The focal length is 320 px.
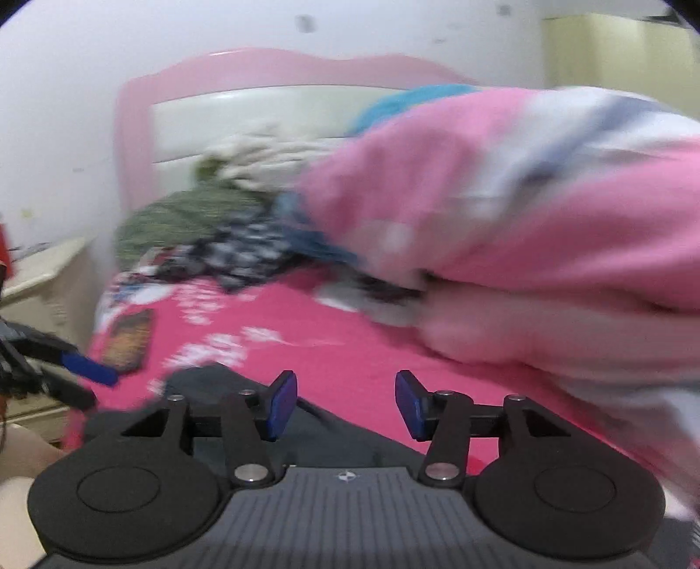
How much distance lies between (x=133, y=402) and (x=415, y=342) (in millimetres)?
334

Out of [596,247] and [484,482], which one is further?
[596,247]

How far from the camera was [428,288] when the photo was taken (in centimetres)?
41.7

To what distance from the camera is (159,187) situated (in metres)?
0.825

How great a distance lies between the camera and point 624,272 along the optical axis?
0.176 meters

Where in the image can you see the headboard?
(263, 110)

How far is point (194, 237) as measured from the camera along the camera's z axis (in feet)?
2.319

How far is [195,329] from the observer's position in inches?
16.39

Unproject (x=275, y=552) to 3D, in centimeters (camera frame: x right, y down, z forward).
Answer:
(-1.0, 3.5, 3.5)

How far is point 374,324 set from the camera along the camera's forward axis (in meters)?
0.421

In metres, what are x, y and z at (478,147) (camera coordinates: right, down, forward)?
(0.112, -0.129, 0.239)

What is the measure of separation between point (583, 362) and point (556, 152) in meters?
0.182

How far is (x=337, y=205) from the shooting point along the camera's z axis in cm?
39.2

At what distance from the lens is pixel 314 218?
1.404 feet

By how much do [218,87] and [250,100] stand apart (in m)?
0.114

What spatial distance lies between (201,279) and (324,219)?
0.903 ft

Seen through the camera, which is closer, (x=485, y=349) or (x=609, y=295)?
(x=609, y=295)
